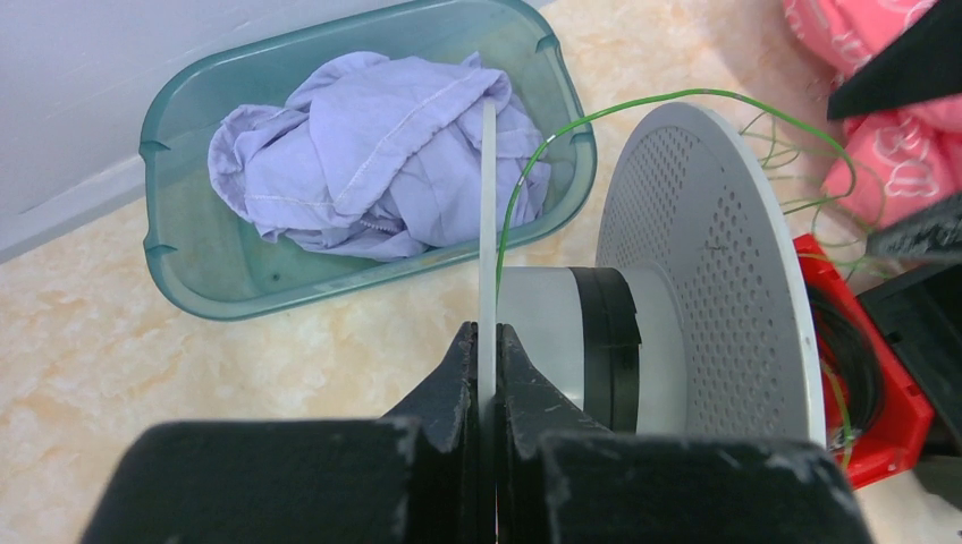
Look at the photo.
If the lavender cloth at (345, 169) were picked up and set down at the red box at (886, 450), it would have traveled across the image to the right.
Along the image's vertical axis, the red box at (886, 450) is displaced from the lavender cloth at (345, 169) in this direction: down.
